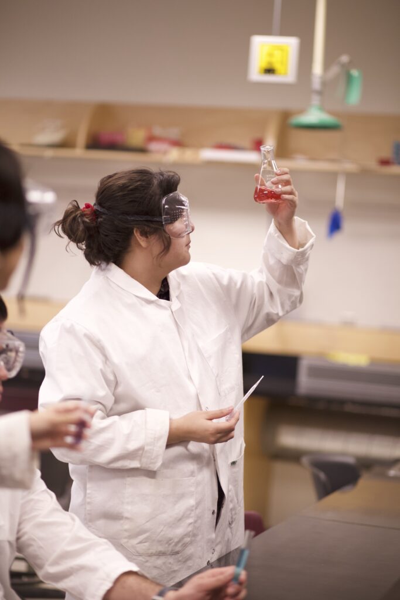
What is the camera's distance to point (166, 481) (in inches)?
75.3

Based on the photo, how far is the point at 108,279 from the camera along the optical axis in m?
2.03

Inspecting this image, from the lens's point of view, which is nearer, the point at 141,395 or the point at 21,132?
the point at 141,395

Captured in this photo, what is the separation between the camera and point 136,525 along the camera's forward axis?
188 centimetres

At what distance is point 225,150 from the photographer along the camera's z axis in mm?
5004

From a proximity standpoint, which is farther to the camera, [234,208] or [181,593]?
[234,208]

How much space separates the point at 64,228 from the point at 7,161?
1060mm

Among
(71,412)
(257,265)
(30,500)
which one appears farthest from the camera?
(257,265)

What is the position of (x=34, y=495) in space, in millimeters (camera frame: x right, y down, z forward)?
(-357, 421, 1607)

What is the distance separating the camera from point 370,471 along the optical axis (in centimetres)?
288

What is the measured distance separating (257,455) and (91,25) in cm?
343

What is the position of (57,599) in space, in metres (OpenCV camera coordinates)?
(-0.53, 1.12, 2.79)

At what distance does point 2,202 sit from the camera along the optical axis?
1.00m

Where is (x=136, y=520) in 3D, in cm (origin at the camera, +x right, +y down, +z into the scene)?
(-16, 55, 188)

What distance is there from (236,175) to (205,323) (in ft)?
11.5

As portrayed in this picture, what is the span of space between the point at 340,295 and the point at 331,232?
98 cm

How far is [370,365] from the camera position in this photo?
4609 millimetres

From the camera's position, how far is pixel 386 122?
528 centimetres

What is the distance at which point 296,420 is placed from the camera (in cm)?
478

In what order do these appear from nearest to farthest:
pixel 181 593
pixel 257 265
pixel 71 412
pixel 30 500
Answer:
pixel 71 412, pixel 181 593, pixel 30 500, pixel 257 265

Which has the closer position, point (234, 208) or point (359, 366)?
point (359, 366)

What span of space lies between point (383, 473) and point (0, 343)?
1868mm

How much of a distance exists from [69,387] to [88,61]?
14.6 ft
